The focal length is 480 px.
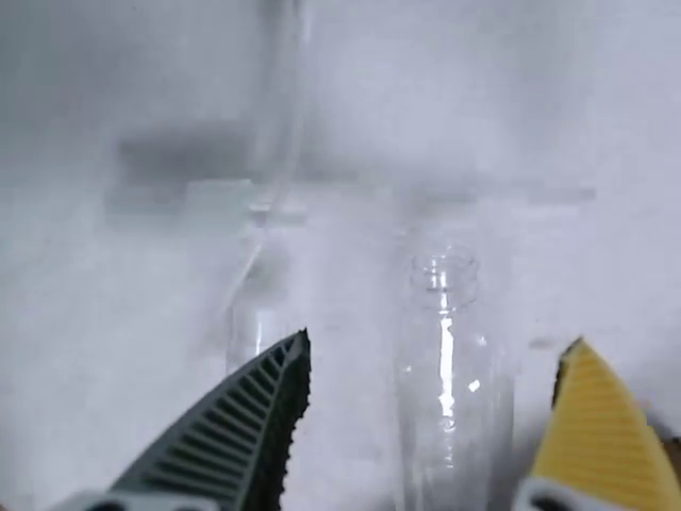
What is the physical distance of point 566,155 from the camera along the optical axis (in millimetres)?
145

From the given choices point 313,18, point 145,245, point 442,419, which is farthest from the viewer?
point 442,419

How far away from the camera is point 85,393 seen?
18.3cm

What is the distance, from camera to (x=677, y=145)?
0.471ft

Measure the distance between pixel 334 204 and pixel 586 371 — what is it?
0.082 meters

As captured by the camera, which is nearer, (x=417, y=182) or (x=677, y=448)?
(x=417, y=182)

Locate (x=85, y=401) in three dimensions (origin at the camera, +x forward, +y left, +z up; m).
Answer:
(0.185, 0.097, -0.055)

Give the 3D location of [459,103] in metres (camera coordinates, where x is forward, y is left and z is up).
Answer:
(0.137, -0.034, 0.044)

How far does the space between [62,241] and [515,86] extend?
14.5cm

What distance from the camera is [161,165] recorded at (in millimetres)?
143

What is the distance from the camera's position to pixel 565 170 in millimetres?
147

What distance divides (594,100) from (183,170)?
12.1 centimetres

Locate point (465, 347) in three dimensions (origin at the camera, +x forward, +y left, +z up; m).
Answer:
(0.178, -0.046, -0.033)

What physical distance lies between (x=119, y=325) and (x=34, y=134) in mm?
67

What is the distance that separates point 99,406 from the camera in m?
0.186

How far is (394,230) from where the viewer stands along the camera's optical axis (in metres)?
0.154

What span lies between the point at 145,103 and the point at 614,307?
16.7 centimetres

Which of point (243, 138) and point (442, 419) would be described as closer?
point (243, 138)

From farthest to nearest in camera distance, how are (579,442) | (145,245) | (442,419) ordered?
(442,419) → (145,245) → (579,442)

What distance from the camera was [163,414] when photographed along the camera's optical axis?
0.189 m

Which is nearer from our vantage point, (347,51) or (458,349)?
(347,51)

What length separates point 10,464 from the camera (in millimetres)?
201

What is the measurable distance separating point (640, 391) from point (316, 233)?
0.470ft
